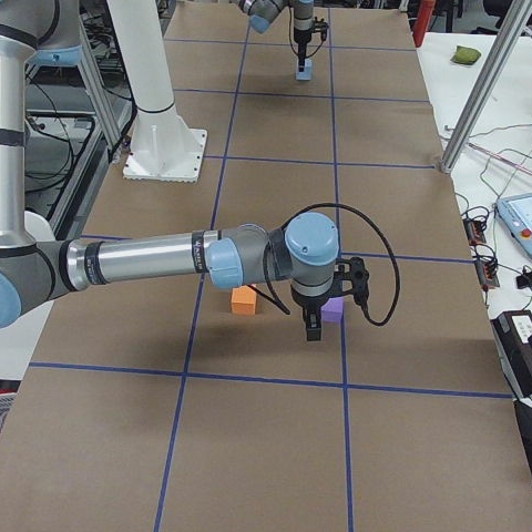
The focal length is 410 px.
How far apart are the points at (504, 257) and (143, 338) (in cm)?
116.7
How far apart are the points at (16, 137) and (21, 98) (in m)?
0.057
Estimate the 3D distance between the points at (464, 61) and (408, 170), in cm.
100.4
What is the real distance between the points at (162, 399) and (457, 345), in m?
0.762
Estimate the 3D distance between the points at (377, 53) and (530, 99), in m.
0.729
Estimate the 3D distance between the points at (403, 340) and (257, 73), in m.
1.314
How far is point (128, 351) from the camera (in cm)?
105.6
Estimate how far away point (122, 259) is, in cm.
71.6
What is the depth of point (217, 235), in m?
0.725
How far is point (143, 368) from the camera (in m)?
1.030
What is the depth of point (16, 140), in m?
0.572
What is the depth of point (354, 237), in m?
1.269
